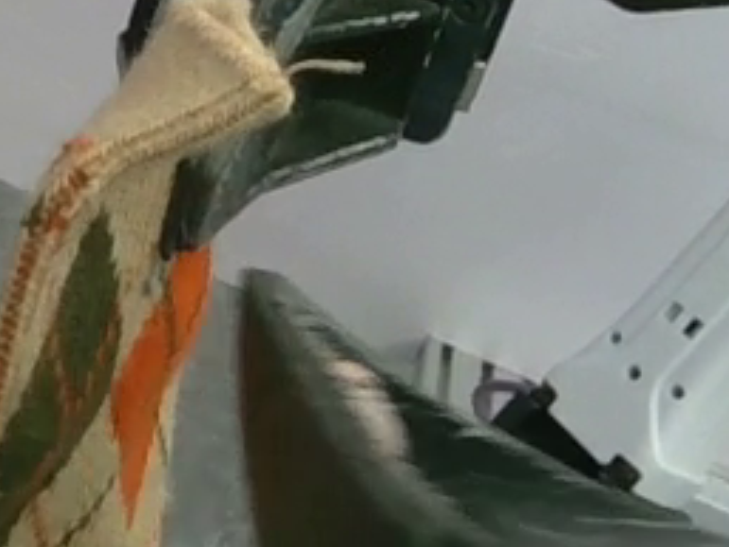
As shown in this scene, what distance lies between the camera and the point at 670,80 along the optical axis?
815 mm

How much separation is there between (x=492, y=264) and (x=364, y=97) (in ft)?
2.21

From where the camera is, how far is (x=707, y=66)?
2.658 ft

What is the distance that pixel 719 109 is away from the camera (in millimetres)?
820

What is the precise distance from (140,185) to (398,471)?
0.215 ft

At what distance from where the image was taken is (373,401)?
0.11 m

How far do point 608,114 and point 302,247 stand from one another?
0.22m

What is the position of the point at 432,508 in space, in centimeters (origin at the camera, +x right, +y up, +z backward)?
(0.4, -1.5, -8.4)

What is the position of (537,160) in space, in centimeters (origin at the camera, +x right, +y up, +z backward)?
(10.7, 7.6, -84.7)

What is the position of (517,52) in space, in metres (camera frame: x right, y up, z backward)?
(0.093, 0.142, -0.816)

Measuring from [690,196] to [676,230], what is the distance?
0.03 m

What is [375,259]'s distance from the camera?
0.89 m

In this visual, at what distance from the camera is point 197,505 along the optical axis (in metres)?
0.65

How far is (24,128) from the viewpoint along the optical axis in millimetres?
861

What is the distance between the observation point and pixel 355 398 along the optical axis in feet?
0.35

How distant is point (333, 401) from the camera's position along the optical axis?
0.344 feet
